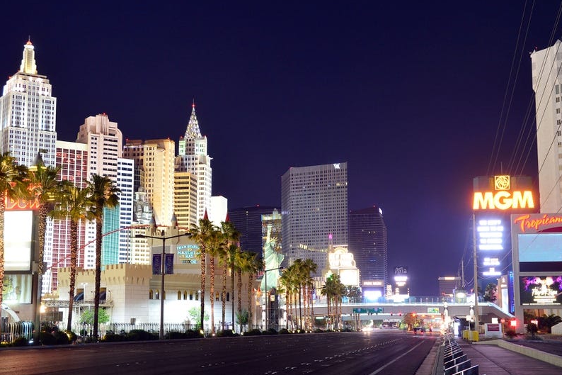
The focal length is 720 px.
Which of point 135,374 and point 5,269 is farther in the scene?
point 5,269

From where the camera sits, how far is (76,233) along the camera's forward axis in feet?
221

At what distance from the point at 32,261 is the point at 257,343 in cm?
2355

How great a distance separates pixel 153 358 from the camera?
117ft

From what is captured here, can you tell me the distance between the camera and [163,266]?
7008 cm

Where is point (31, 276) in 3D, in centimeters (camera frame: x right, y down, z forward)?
(-2471, 884, 7170)

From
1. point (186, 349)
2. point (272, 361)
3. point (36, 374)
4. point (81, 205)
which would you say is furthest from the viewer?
point (81, 205)

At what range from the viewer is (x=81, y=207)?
64.9 metres

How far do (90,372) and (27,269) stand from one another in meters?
49.0

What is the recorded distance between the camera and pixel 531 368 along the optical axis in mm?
25735

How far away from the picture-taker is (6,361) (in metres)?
32.1

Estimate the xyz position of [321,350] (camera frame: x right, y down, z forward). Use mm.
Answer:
(2791, 11148, 49011)

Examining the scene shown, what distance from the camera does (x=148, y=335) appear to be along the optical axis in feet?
226

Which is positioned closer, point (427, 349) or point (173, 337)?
point (427, 349)

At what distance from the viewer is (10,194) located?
54463 mm

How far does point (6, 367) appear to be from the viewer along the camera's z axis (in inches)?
1092

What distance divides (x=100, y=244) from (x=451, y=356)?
52978 millimetres

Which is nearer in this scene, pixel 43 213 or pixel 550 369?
pixel 550 369

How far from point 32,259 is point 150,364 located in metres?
44.4

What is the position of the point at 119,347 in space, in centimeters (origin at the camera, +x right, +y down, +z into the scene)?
(-1166, 1155, 5201)

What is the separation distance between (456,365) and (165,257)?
61.6 metres

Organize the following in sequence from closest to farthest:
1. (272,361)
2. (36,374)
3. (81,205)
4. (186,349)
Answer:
(36,374), (272,361), (186,349), (81,205)

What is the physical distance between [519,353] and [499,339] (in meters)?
26.1
